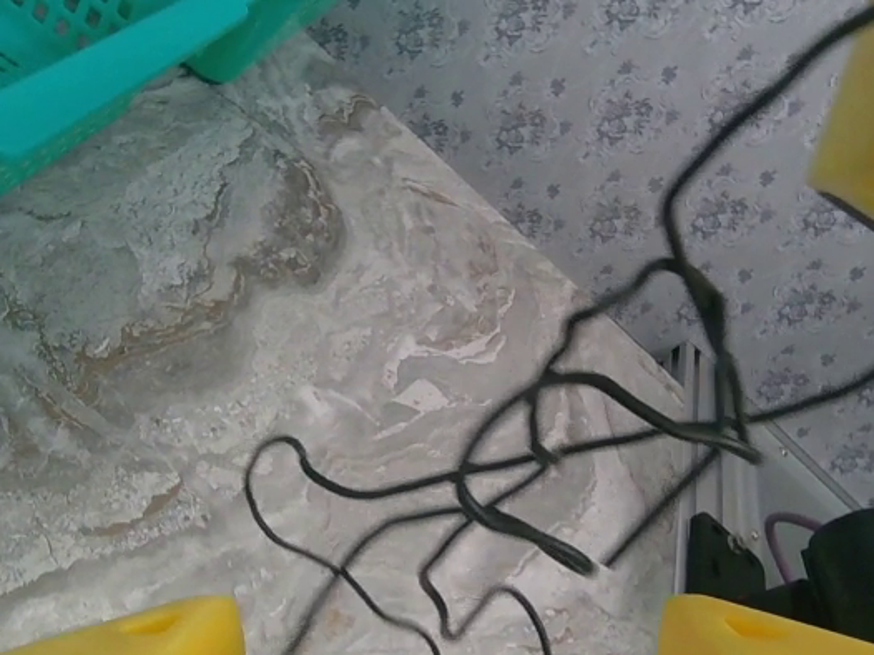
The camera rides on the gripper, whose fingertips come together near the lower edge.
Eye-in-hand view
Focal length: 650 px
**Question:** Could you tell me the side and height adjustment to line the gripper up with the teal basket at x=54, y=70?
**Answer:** Just 107 mm left and 74 mm up.

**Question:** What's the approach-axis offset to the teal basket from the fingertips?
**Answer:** 123 mm forward.

